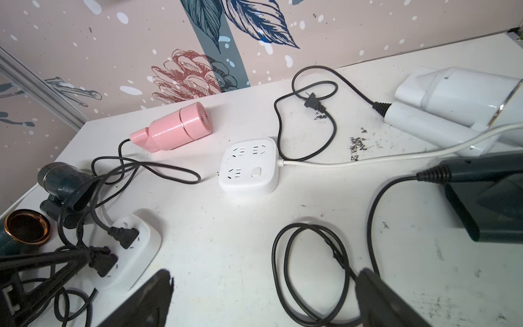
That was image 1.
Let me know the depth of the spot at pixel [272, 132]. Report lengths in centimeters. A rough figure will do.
40

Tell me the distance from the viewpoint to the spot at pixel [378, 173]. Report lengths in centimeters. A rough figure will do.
29

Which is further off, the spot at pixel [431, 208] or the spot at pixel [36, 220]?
spot at pixel [36, 220]

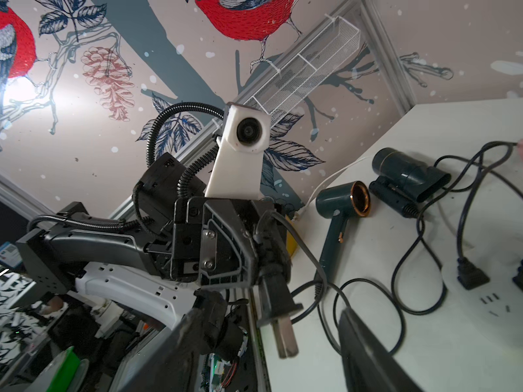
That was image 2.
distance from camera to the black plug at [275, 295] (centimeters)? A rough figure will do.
11

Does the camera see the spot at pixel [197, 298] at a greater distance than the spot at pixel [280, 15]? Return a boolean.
False

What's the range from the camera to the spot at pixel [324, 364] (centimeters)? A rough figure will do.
35

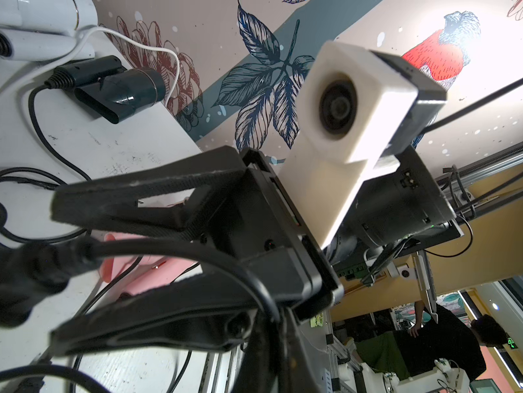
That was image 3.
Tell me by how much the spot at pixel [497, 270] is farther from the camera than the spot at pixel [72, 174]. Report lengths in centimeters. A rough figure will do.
66

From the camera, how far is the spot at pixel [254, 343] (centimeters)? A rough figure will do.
7

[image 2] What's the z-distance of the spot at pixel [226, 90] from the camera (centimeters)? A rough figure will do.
63

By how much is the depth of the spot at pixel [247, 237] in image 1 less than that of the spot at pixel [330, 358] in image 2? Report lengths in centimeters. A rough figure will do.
5

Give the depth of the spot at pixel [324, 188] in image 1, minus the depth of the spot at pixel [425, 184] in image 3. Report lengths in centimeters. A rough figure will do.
17

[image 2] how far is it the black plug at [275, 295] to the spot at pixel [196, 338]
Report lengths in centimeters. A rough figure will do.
4

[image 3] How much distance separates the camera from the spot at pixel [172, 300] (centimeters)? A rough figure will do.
8

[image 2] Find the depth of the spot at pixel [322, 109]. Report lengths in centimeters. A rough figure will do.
69

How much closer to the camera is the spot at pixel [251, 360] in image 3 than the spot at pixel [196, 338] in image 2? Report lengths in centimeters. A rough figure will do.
2

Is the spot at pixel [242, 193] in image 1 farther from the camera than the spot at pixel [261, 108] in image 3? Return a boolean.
False

